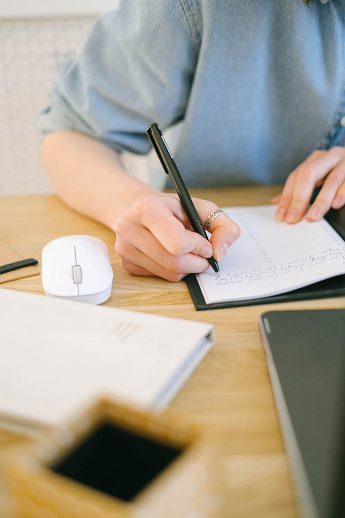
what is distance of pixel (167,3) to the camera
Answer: Approximately 78.4 centimetres.
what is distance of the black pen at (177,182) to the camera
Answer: Approximately 64.6 centimetres.
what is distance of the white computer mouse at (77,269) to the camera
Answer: Approximately 60.7 centimetres.
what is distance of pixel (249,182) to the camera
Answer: Approximately 94.7 centimetres.
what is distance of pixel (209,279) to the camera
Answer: Approximately 63.4 centimetres.
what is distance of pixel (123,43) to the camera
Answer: Approximately 82.6 centimetres.
